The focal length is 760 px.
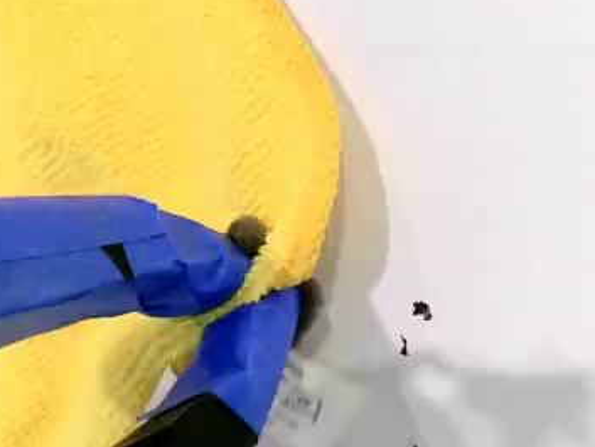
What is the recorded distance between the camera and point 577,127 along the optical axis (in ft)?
0.465

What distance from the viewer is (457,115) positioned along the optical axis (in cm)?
15.3

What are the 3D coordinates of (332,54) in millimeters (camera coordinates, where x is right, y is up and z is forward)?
(8, 37, 166)

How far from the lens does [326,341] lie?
0.173 m

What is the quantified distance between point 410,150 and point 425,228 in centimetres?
1.7

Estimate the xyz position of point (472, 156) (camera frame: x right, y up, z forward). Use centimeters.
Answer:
(3.6, 1.4, 15.3)

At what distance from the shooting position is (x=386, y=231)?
0.164m

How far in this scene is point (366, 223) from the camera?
0.166 meters

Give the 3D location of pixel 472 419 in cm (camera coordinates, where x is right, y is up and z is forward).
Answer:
(3.6, -4.1, 15.8)

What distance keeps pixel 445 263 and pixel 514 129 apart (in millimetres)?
31

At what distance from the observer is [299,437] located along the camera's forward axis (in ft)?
0.583

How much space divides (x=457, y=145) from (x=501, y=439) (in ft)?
0.199

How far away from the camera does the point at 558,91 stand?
0.143 metres

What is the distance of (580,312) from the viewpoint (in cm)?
14.4

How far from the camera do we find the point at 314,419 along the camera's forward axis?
17.6cm

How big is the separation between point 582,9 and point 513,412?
0.080 meters

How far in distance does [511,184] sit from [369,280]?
3.8cm
